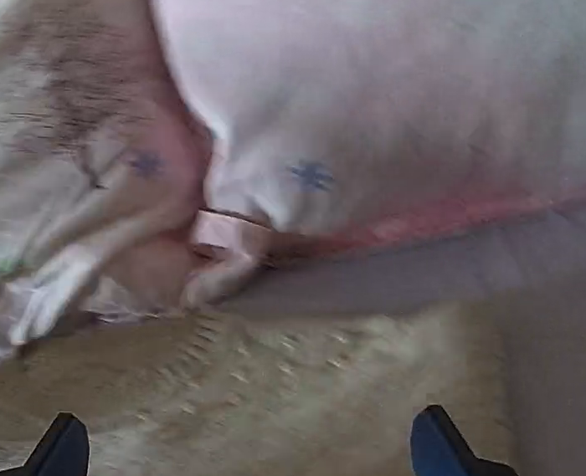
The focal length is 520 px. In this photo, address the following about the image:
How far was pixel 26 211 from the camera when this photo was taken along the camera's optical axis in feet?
1.09

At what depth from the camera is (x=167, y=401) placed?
281 millimetres

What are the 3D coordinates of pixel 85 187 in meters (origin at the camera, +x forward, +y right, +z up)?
(0.337, -0.142, 0.037)

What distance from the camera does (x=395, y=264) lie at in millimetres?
324

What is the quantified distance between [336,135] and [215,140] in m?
0.09

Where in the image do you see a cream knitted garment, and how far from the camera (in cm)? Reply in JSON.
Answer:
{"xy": [252, 473], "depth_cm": 22.3}

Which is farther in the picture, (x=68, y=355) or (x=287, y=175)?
(x=68, y=355)

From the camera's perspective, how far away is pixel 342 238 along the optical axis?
1.113ft

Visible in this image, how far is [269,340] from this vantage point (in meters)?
0.30

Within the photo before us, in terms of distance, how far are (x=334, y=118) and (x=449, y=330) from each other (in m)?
0.13

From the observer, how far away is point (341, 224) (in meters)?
0.33

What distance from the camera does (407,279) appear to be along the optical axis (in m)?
0.31

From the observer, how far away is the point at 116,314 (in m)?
0.35

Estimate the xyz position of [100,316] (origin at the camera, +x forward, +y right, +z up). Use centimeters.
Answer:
(35.8, -14.1, -5.7)

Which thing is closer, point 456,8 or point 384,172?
point 456,8

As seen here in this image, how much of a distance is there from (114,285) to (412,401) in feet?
0.72

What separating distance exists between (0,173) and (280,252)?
206 millimetres
